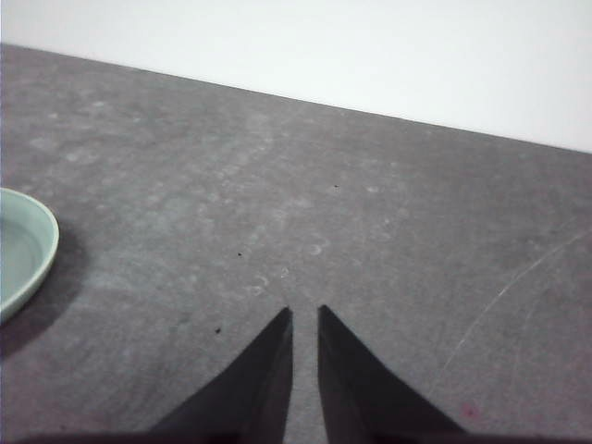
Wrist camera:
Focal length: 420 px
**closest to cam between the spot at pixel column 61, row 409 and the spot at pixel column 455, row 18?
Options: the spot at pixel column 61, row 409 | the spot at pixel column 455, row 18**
the spot at pixel column 61, row 409

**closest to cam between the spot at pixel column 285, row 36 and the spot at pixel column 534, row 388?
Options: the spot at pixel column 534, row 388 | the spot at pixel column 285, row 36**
the spot at pixel column 534, row 388

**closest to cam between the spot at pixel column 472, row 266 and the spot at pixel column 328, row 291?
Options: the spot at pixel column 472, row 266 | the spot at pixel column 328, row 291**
the spot at pixel column 328, row 291

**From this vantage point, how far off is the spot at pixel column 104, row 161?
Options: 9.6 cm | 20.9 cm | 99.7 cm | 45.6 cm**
45.6 cm

